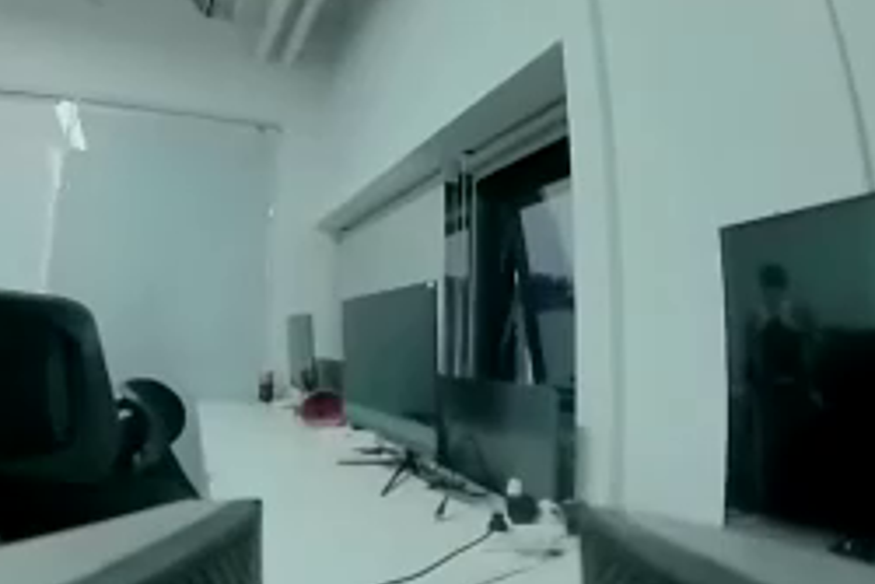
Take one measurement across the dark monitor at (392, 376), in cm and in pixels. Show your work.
Physical span ≈ 35.0 cm
Edges: (392, 292), (392, 438)
Span in pixels = 438 - 292 = 146 px
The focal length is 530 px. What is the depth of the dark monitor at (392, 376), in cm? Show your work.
Depth = focal length · physical span / span in pixels = 530 · 35.0 / 146 = 127.1 cm
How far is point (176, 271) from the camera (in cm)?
263.3
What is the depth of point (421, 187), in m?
2.141
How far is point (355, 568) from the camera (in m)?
0.716
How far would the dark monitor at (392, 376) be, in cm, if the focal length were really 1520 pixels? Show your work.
Depth = focal length · physical span / span in pixels = 1520 · 35.0 / 146 = 364.4 cm
